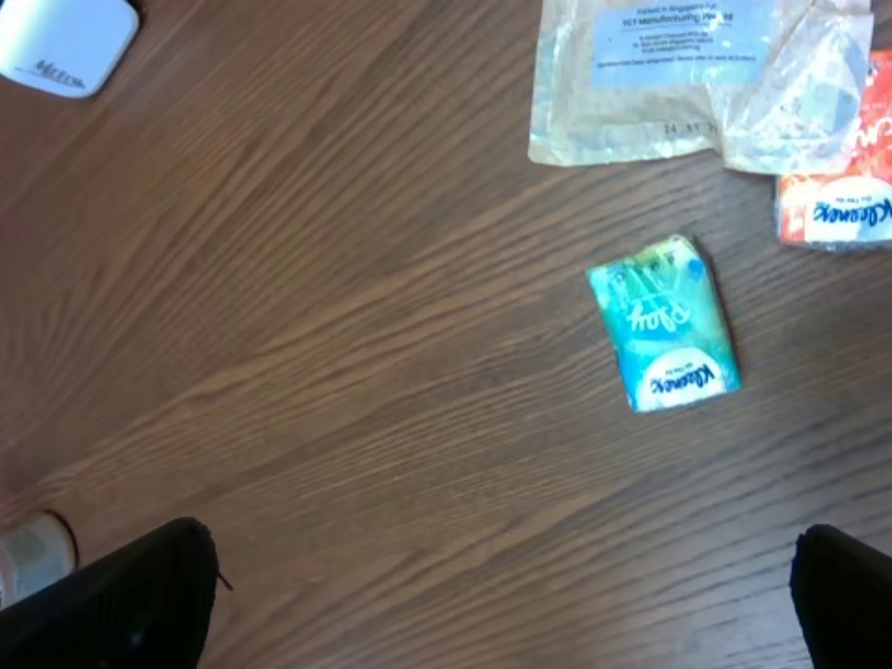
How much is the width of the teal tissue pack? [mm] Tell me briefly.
I'd put it at 50 mm.
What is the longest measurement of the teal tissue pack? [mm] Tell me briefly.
About 72 mm.
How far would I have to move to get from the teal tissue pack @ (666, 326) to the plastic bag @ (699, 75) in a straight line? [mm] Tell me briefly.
Around 107 mm.
